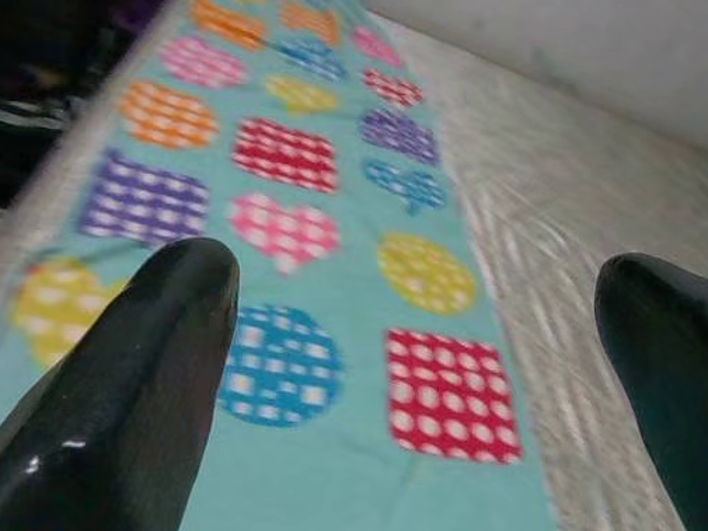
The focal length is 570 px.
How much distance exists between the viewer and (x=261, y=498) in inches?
16.02

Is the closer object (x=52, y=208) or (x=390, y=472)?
(x=390, y=472)

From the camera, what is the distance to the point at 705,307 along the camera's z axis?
0.244ft

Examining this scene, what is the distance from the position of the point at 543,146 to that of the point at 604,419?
0.660 metres

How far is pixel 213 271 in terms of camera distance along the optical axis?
89 mm

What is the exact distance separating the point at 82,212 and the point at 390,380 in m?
0.322

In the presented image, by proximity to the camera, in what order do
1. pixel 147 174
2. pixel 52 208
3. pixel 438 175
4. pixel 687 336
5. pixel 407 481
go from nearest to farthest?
pixel 687 336 → pixel 407 481 → pixel 52 208 → pixel 147 174 → pixel 438 175

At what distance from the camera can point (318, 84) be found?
901 millimetres

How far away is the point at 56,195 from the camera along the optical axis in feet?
1.762

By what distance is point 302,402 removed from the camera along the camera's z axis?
47.6cm

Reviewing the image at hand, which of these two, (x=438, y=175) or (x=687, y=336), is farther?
(x=438, y=175)

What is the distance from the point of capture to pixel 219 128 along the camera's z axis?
0.714 meters

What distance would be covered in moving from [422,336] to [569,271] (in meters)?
0.322

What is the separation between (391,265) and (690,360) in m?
0.574

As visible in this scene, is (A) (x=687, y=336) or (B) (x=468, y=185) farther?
(B) (x=468, y=185)

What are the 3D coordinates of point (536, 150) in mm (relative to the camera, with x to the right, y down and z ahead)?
(355, -224, 1075)

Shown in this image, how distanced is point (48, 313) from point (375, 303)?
0.964ft

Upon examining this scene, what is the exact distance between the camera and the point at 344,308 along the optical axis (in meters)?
0.570

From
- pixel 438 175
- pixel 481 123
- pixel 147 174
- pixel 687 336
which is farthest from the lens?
pixel 481 123

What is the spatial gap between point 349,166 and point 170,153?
0.778 ft

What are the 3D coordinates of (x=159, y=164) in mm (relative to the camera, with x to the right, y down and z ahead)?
(-211, -110, 623)

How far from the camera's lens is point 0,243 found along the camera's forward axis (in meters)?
0.490

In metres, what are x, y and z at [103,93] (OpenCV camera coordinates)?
(-0.300, -0.207, 0.683)
